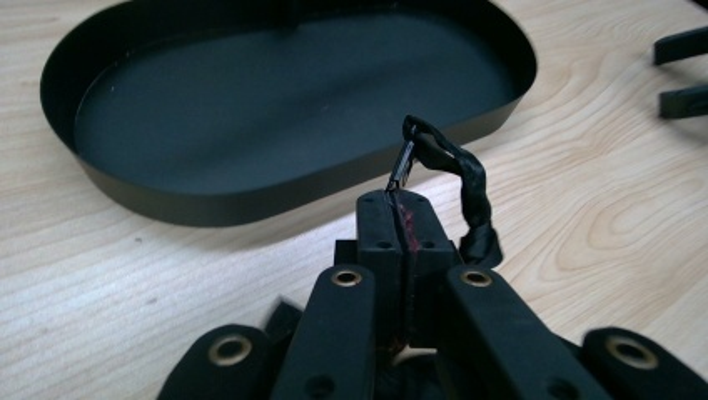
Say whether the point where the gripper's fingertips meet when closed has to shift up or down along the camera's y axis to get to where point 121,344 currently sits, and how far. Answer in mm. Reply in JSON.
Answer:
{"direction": "down", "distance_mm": 50}

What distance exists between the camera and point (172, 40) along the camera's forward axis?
232 millimetres

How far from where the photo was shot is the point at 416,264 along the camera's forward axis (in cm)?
7.9

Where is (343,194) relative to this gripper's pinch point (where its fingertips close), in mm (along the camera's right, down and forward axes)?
(-16, -11, 84)

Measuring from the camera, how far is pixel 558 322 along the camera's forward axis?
17.9 centimetres

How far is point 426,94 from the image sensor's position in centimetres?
25.1

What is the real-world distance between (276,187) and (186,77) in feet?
0.373

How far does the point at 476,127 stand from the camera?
22.0 cm

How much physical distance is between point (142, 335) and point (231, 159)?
0.307 ft

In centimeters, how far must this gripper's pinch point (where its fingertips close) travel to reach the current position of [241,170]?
10.7

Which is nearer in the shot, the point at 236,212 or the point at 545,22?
the point at 236,212

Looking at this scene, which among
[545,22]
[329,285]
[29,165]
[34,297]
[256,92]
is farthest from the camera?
[545,22]

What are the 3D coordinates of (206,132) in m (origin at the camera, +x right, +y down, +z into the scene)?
(-0.082, -0.038, 0.201)

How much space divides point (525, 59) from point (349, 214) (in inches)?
7.10

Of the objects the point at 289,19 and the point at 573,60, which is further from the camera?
the point at 573,60

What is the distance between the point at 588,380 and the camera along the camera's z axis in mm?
48

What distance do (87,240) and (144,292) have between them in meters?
0.037

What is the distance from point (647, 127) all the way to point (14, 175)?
16.06 inches

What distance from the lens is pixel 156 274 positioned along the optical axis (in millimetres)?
159

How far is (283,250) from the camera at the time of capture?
6.89 inches

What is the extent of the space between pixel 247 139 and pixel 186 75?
0.062 meters

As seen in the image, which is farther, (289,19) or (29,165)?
(289,19)

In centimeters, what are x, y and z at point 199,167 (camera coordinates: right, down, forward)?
(-8.1, -1.7, 18.9)

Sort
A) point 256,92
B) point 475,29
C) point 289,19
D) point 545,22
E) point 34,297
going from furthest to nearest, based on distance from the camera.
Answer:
point 545,22 > point 475,29 > point 289,19 > point 256,92 > point 34,297

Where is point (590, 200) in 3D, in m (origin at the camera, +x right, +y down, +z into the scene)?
(0.149, 0.000, 0.227)

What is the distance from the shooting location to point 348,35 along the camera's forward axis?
10.67 inches

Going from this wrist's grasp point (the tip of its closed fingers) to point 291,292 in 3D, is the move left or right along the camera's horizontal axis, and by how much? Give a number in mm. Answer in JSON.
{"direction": "left", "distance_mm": 38}
